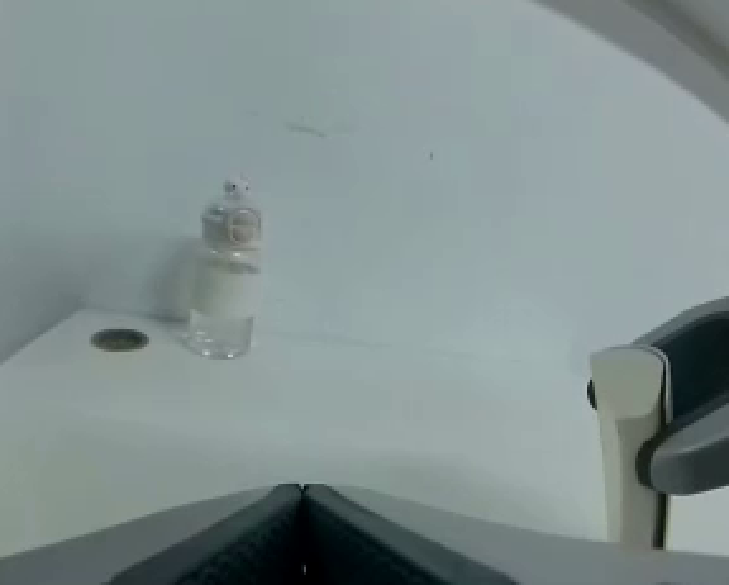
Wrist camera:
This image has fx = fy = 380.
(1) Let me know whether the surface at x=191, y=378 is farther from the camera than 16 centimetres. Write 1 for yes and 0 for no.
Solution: 1
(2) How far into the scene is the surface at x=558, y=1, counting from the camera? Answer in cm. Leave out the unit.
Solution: 45.7
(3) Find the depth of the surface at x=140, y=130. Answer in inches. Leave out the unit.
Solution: 15.3
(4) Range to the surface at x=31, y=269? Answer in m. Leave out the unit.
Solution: 0.396
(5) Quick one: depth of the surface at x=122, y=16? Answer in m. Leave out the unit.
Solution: 0.343
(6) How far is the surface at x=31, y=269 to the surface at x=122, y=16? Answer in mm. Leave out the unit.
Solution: 349
